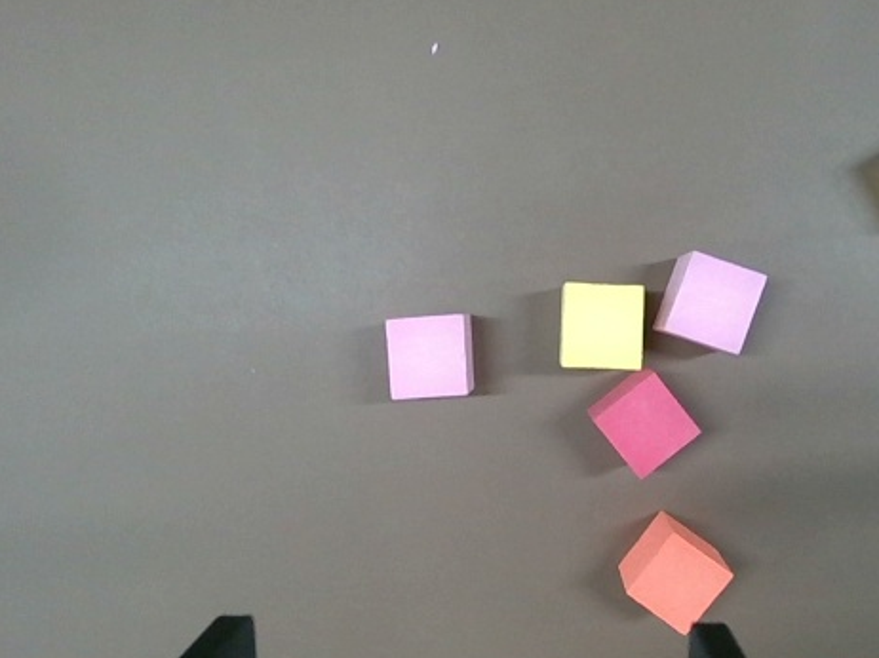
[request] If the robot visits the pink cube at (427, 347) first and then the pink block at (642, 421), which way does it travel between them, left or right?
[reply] Right
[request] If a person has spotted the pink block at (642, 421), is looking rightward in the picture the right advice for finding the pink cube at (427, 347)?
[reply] No
